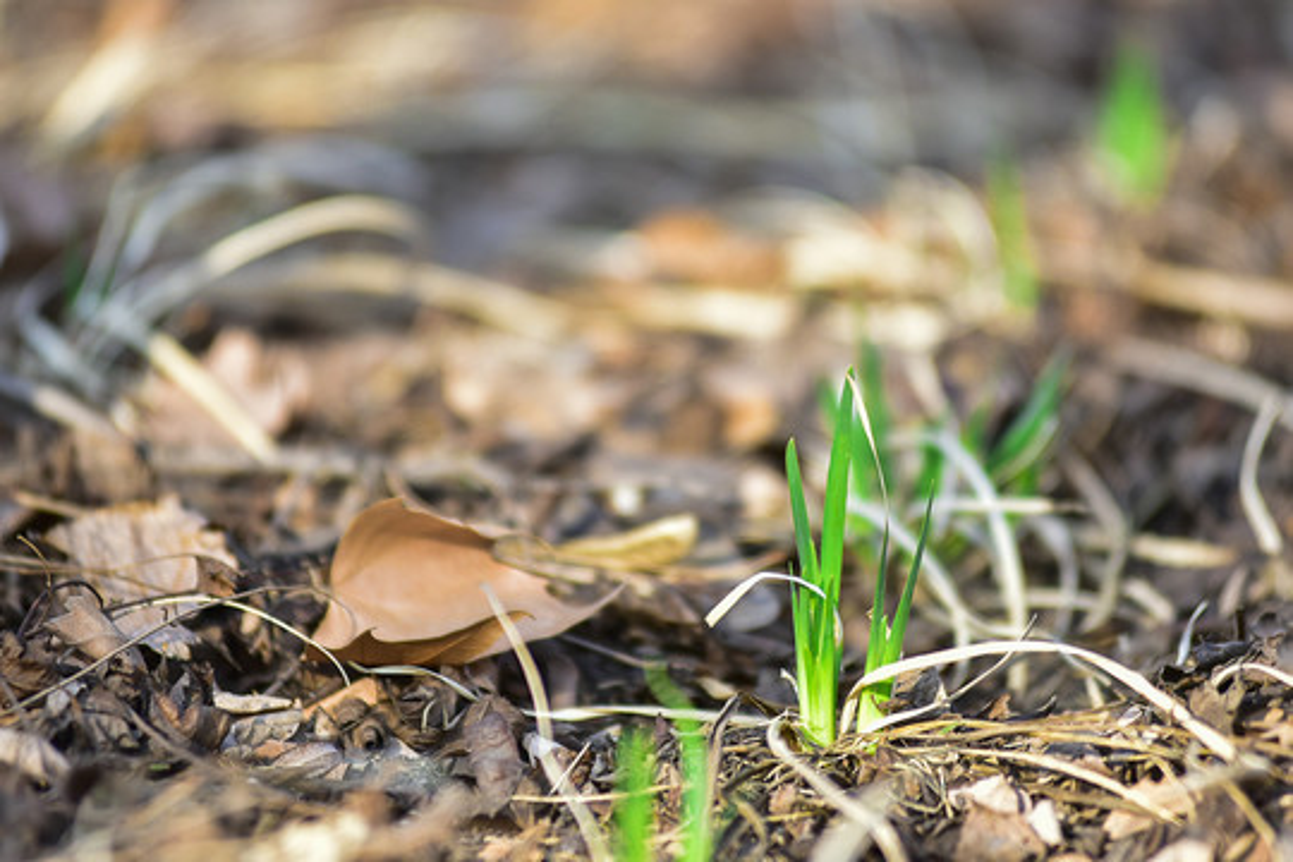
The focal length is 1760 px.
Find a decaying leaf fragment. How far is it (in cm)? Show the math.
Location: (429, 592)
Endpoints: (331, 583), (595, 611)
Apparent size = sqrt((595 - 331)^2 + (611 - 583)^2) = 265 px
True size: about 6.2 cm
Distance = focal length * true size / apparent size = 1760 * 6.2 / 265 = 41.2 cm
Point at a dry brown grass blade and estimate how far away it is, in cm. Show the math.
Location: (1093, 662)
Endpoints: (858, 681), (1265, 762)
Apparent size = sqrt((1265 - 858)^2 + (762 - 681)^2) = 415 px
True size: about 8.9 cm
Distance = focal length * true size / apparent size = 1760 * 8.9 / 415 = 37.7 cm
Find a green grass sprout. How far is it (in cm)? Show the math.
Location: (824, 580)
Endpoints: (815, 743), (848, 384)
Apparent size = sqrt((848 - 815)^2 + (743 - 384)^2) = 361 px
True size: about 8.0 cm
Distance = focal length * true size / apparent size = 1760 * 8.0 / 361 = 39.0 cm
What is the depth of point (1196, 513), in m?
0.511
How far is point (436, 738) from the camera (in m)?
0.402
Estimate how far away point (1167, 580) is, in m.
0.481
